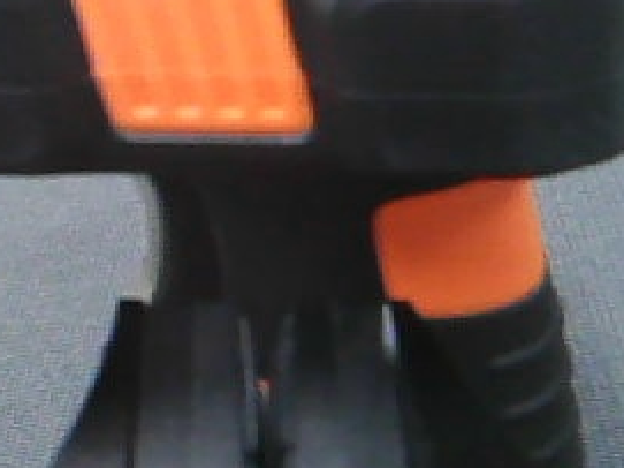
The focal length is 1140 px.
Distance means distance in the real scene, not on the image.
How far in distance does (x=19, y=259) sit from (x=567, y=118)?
29.5 centimetres

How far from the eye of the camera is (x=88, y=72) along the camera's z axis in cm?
11.3

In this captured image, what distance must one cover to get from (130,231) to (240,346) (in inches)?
11.47

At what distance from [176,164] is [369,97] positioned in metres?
0.022

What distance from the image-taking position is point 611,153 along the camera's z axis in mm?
124

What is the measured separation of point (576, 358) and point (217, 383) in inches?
8.54

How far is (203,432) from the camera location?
89 millimetres

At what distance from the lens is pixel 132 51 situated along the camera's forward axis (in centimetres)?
11.3

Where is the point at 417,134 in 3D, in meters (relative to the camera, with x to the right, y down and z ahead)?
(0.011, -0.010, 0.119)

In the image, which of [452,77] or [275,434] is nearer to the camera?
[275,434]

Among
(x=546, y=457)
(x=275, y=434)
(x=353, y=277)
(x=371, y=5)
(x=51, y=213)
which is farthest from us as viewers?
(x=51, y=213)

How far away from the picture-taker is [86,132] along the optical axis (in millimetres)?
117

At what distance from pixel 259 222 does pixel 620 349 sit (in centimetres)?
17.5

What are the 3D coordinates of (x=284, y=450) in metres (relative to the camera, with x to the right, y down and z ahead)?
(-0.002, 0.016, 0.089)

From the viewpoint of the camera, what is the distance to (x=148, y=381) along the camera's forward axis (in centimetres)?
9.6

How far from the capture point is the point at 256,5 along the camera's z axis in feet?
0.365

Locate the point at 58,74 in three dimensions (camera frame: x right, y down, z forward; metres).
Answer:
(-0.026, -0.016, 0.113)

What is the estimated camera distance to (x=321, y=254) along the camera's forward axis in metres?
0.149

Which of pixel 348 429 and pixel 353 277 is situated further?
pixel 353 277

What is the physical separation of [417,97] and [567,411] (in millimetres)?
73

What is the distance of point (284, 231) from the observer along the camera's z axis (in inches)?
5.76

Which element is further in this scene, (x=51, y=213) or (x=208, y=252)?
(x=51, y=213)

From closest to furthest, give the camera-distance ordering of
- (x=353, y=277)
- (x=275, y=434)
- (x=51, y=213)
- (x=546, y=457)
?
(x=275, y=434) < (x=353, y=277) < (x=546, y=457) < (x=51, y=213)
